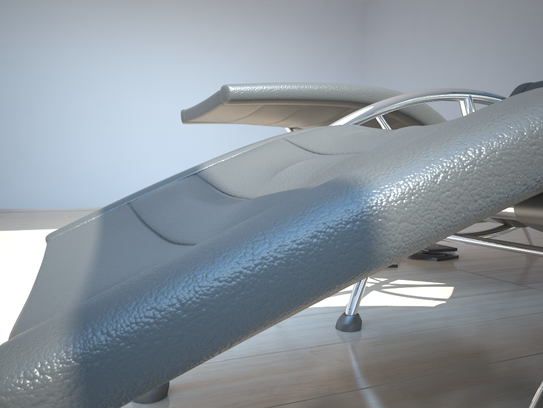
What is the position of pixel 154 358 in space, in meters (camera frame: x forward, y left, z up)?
(0.25, 0.06, -0.08)

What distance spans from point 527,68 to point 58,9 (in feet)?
16.5

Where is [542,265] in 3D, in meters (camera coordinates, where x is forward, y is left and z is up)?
(2.36, -1.36, -0.31)

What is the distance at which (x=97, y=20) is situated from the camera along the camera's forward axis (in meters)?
5.53

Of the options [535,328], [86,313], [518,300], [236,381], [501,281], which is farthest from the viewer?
[501,281]

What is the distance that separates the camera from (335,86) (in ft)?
4.45

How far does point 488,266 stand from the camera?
2327mm

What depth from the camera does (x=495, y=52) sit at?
4812 millimetres

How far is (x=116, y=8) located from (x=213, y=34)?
3.92ft

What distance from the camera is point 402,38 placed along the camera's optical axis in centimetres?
617

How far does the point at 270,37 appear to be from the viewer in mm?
6363

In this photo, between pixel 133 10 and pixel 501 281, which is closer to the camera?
pixel 501 281

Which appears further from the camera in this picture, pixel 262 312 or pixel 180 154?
pixel 180 154

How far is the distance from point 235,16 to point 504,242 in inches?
234

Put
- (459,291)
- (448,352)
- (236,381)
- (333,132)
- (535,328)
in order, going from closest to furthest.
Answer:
1. (333,132)
2. (236,381)
3. (448,352)
4. (535,328)
5. (459,291)

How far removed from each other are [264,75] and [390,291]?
5.03 meters

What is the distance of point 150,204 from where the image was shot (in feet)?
2.30

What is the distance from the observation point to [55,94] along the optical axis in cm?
541

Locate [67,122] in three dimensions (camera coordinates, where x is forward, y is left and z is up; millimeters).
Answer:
(5468, 2371, 947)

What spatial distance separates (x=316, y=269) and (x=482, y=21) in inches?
218

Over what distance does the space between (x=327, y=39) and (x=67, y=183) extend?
13.1 feet

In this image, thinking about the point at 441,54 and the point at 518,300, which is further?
the point at 441,54

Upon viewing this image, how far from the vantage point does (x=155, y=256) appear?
0.37 m
